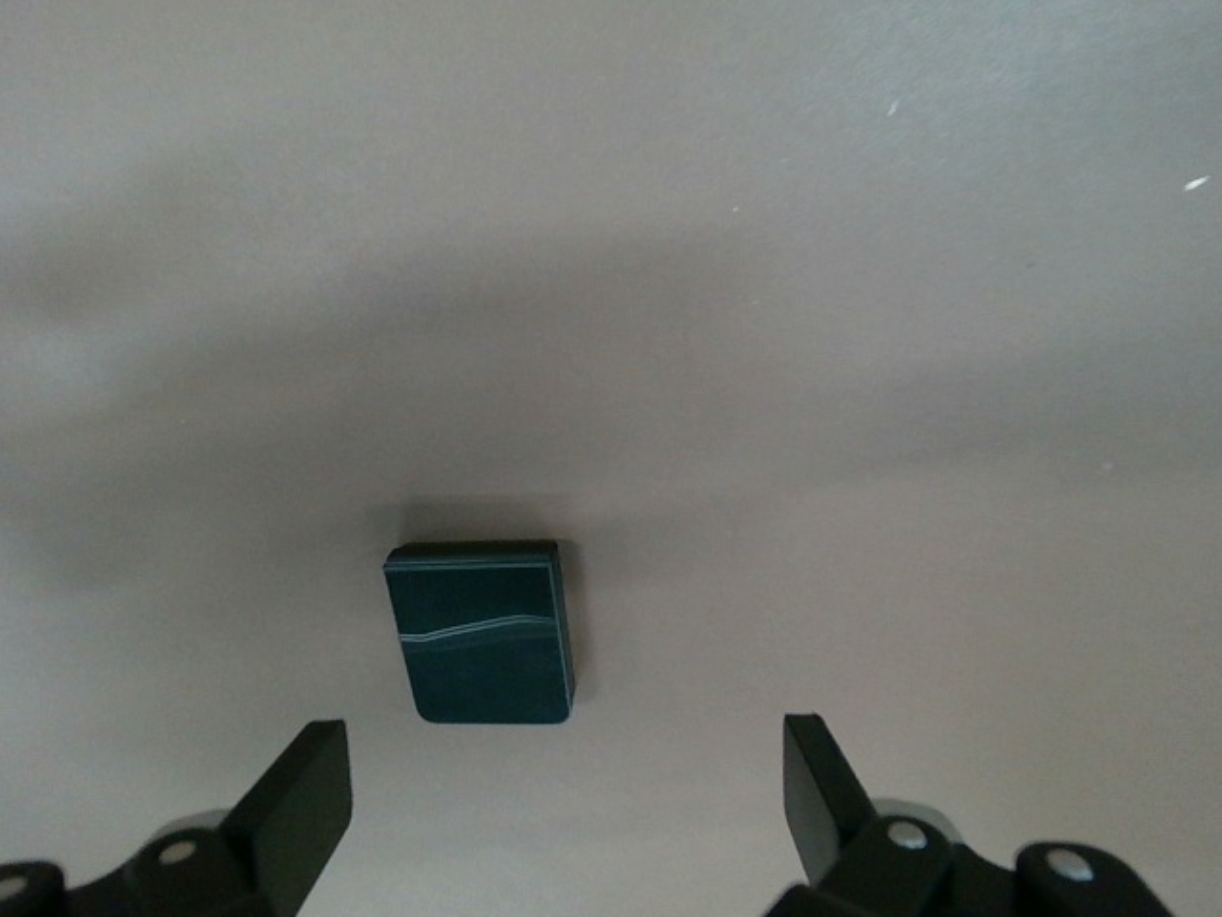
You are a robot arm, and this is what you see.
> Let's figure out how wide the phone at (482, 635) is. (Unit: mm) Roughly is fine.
71 millimeters
